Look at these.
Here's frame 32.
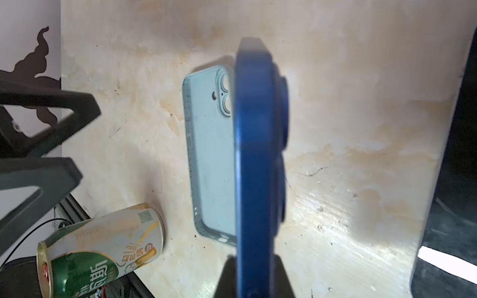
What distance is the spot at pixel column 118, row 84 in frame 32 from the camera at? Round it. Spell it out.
Forty-one centimetres

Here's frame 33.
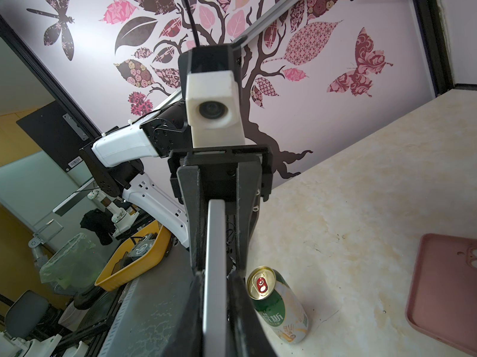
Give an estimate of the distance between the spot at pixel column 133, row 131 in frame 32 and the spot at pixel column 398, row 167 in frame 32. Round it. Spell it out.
Thirty-four centimetres

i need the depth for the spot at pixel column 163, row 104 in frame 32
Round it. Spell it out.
Thirty-three centimetres

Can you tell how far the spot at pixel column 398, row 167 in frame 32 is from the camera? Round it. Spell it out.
Sixteen centimetres

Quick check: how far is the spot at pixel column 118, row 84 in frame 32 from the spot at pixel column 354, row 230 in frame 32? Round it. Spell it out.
Thirty-seven centimetres

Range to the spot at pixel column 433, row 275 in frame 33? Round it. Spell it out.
Thirty-four centimetres

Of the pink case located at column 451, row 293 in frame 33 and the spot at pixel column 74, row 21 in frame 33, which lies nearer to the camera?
The pink case located at column 451, row 293 in frame 33

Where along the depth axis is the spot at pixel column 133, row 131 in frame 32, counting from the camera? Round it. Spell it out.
Forty centimetres

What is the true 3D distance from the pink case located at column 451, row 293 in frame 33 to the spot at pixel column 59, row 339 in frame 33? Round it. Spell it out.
One hundred eight centimetres

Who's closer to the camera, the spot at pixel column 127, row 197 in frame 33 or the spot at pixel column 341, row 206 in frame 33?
The spot at pixel column 127, row 197 in frame 33

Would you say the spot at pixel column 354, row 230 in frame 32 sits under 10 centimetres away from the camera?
No

